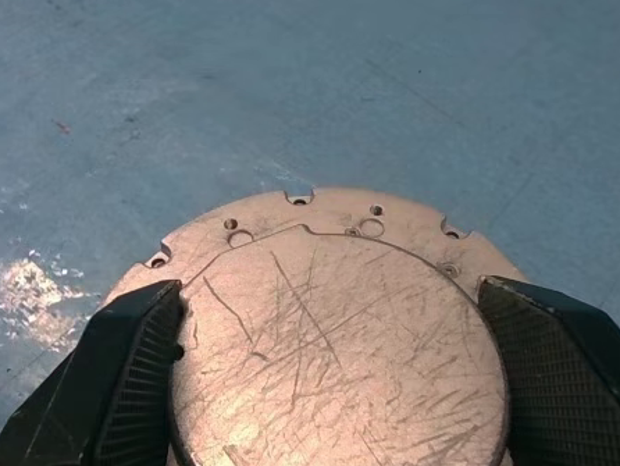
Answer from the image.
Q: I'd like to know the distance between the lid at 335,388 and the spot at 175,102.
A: Best guess: 144 millimeters.
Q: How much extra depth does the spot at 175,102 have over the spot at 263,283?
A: Roughly 99 millimeters.
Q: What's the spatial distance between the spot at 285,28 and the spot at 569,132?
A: Looks like 115 millimeters.
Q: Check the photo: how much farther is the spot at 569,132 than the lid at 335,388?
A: Estimated 102 millimeters.
